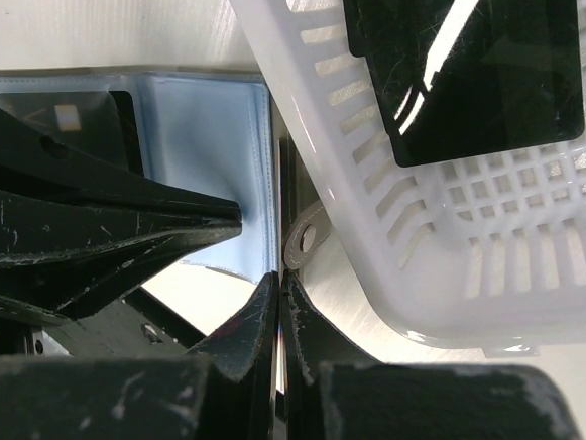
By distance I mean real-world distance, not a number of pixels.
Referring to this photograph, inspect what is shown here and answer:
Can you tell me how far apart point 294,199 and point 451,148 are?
67 millimetres

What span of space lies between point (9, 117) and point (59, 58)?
0.389 ft

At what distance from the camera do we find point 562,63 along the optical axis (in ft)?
0.35

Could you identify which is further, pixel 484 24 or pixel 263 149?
pixel 263 149

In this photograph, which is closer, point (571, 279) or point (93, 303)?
point (571, 279)

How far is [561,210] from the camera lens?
126 mm

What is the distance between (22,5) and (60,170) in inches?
5.69

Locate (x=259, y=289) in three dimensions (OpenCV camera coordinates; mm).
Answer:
(-10, 22, 124)

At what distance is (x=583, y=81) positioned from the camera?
0.11 m

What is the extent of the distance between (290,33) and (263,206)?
0.08m

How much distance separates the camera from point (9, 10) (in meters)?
0.21

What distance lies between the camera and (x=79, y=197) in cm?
12.2

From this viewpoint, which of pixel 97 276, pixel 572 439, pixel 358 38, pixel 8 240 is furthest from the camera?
pixel 97 276

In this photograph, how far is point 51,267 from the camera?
0.14 m

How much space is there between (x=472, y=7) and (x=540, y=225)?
2.85 inches

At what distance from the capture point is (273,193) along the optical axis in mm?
167

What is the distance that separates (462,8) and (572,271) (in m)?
0.08

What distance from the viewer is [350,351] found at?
0.258 ft

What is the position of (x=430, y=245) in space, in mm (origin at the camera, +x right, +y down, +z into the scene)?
(50, 10, 145)

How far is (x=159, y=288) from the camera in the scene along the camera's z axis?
0.25 m

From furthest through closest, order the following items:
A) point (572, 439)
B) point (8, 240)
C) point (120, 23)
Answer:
point (120, 23), point (8, 240), point (572, 439)

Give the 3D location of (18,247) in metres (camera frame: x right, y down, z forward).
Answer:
(-0.070, 0.007, 0.099)

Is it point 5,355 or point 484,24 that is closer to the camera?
point 484,24
